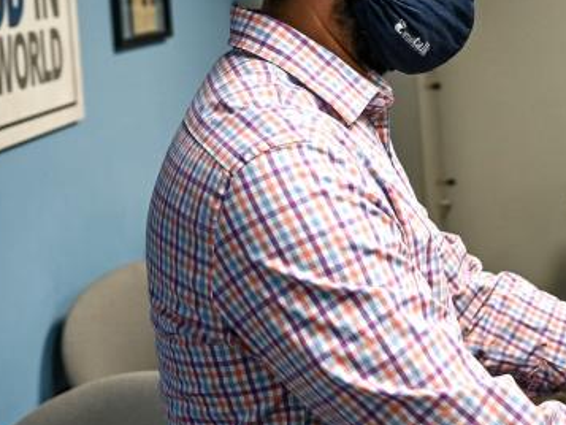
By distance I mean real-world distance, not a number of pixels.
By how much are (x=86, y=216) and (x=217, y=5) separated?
1421 mm

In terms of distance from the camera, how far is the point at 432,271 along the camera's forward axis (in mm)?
1168

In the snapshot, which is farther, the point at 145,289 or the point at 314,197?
the point at 145,289

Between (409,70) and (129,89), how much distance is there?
208 cm

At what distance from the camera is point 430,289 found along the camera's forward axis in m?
1.09

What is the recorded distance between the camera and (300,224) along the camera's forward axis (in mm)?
964

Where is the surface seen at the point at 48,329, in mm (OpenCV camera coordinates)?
(-489, 243, 2599)

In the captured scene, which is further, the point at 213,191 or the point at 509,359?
the point at 509,359

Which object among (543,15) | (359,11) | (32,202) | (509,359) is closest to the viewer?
(359,11)

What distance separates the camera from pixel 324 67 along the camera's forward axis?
1134mm

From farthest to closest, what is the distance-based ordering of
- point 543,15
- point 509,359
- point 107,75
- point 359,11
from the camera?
point 543,15
point 107,75
point 509,359
point 359,11

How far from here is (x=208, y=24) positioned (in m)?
3.93

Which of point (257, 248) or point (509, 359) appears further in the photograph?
point (509, 359)

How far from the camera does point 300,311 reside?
3.16 feet

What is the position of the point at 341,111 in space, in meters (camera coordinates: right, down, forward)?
(0.06, -0.10, 1.12)

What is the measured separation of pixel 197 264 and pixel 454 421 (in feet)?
0.86

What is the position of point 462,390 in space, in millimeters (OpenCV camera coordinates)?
(145, 145, 947)

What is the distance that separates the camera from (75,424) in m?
1.80

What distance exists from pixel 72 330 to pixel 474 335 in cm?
130

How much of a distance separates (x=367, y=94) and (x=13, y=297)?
145 cm

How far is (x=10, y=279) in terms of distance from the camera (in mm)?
2428

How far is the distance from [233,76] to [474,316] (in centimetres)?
49

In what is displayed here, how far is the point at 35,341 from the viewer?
254 cm
